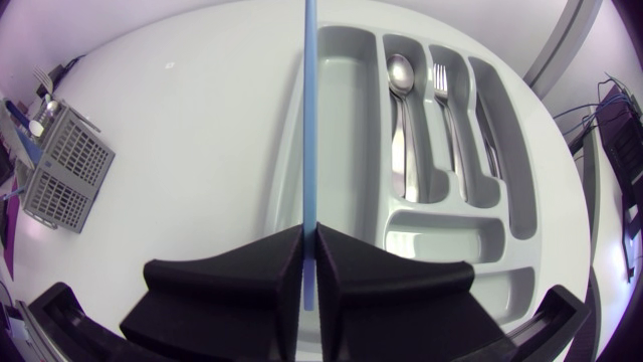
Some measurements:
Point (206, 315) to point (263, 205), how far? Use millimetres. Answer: 175 mm
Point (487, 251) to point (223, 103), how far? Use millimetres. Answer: 353 mm
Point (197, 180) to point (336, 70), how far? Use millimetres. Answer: 227 mm
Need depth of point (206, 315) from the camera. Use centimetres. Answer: 4.1 cm
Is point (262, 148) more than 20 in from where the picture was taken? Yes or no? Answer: no
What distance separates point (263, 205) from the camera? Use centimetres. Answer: 21.5 cm
